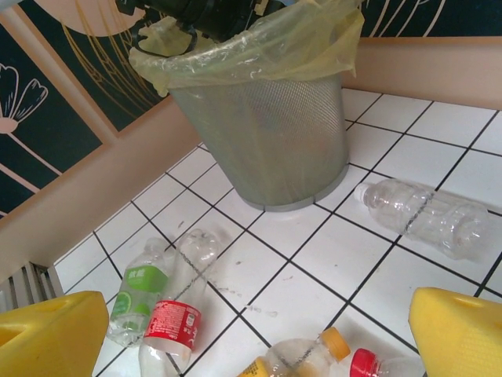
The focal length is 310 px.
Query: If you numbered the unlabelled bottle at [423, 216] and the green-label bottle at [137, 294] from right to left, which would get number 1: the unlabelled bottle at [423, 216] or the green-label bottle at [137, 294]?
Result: the unlabelled bottle
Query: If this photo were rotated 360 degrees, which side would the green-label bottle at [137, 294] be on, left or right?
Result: left
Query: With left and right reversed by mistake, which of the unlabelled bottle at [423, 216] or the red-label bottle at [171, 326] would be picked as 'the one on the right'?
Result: the red-label bottle
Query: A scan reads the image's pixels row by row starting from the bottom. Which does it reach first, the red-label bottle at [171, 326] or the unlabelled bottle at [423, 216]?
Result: the red-label bottle
